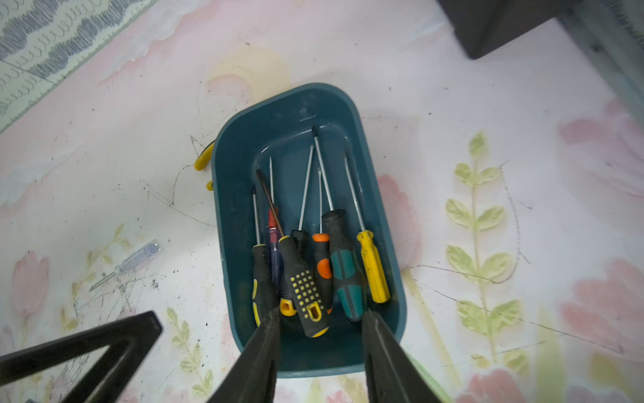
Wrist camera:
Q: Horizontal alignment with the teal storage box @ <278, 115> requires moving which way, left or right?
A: left
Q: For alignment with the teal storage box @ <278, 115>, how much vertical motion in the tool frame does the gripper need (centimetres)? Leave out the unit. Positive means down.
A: -5.3
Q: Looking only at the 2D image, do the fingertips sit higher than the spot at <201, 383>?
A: yes
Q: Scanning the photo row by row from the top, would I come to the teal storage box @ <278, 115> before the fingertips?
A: yes
